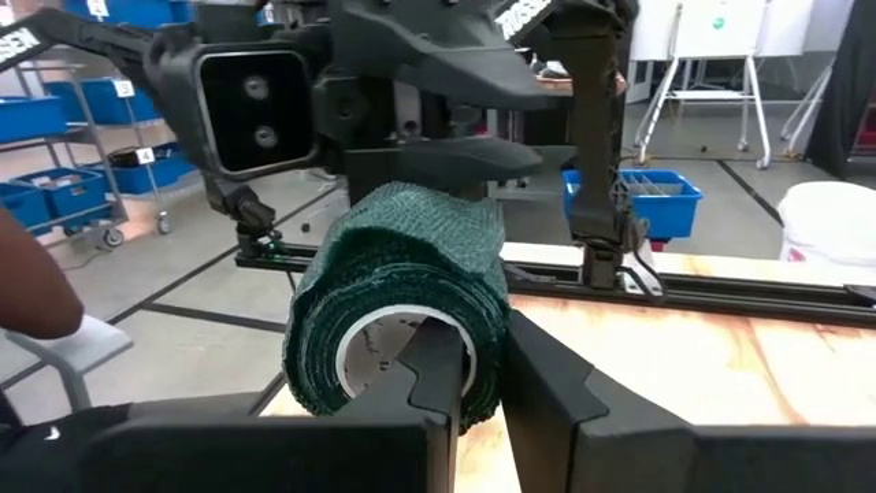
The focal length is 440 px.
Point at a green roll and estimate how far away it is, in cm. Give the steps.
Position in the image: (405, 267)
Edge pixels: (297, 290), (507, 318)
Apparent size = sqrt((507 - 297)^2 + (318 - 290)^2) = 212 px
Real size: about 4.4 cm
Depth = focal length * real size / apparent size = 440 * 4.4 / 212 = 9.1 cm
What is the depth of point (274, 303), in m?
2.30
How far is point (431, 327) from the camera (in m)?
0.09
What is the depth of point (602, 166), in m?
0.55
